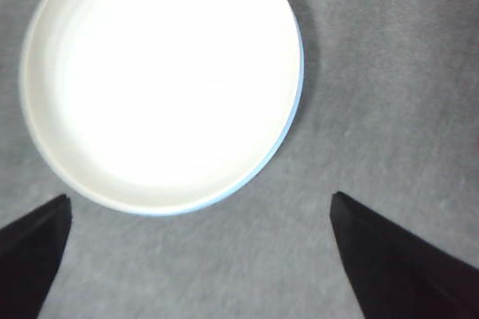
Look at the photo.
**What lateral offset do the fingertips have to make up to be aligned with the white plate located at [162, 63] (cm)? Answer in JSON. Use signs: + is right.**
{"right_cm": -3.1}

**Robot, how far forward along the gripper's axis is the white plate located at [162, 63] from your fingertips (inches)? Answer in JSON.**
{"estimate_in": 8.1}

